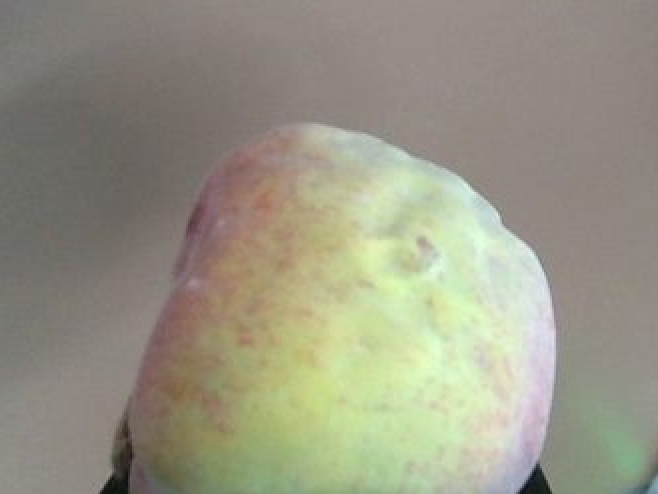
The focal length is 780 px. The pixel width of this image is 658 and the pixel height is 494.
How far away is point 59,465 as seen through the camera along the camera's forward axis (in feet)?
1.474

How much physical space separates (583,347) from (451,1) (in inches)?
9.94

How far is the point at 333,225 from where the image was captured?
11.2 cm

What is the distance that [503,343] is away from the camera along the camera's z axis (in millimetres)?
115

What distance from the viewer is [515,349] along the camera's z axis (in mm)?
116

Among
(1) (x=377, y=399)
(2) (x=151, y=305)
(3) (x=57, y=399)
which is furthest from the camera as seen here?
(3) (x=57, y=399)

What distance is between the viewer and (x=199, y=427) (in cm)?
10.5

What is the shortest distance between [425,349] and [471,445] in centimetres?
1.5

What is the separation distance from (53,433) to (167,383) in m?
0.357

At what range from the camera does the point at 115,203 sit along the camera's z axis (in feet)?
1.151

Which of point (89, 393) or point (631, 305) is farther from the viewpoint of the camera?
point (631, 305)

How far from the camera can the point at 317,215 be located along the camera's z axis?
113 millimetres

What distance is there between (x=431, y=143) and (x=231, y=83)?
0.099 m

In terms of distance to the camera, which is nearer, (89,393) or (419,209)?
(419,209)

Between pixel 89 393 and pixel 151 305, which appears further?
pixel 89 393

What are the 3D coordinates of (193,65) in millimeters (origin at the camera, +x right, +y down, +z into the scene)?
(-55, -75, 316)

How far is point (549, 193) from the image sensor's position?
0.393 meters

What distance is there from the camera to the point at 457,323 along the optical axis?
0.111m

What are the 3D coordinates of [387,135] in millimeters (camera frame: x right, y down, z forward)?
(27, -52, 354)

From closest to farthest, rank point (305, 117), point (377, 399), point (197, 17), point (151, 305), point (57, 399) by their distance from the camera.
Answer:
point (377, 399), point (197, 17), point (305, 117), point (151, 305), point (57, 399)

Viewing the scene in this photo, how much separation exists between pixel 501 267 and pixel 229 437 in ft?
0.162

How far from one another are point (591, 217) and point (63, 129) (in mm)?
267

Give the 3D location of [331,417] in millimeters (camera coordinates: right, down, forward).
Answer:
(0, 22, 103)
